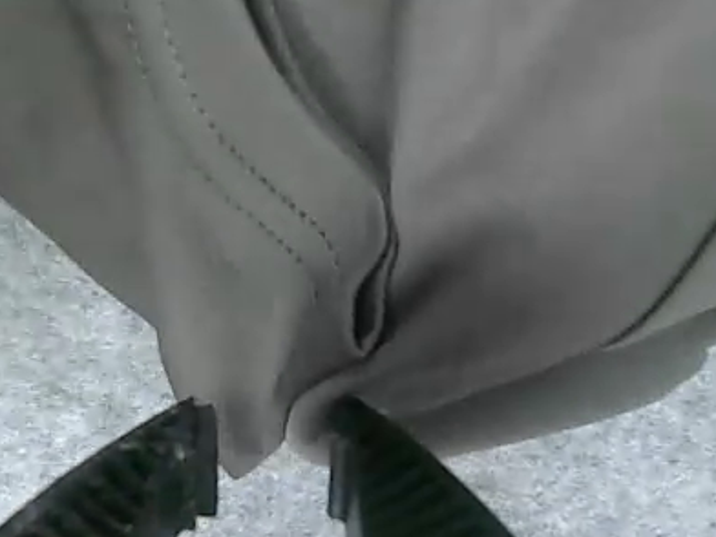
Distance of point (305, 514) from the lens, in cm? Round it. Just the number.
20

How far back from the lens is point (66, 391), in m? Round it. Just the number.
0.18

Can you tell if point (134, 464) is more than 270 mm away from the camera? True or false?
False.

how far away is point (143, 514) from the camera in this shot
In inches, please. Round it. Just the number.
4

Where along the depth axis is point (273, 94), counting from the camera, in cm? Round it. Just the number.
13

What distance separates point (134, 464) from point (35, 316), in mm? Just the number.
71

